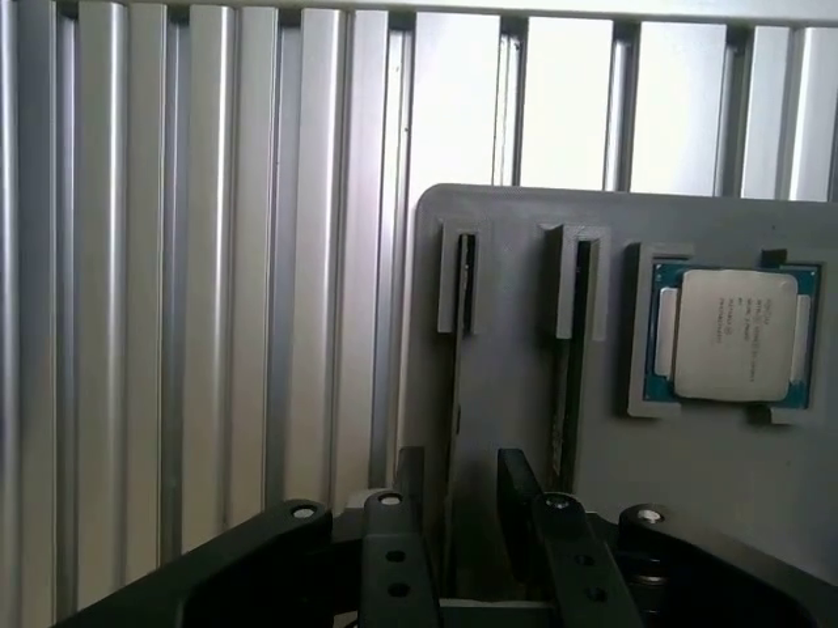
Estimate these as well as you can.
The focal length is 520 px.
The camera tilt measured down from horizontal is 88 deg.
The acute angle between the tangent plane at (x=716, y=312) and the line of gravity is 89 deg.
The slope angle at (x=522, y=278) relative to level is 1 deg.
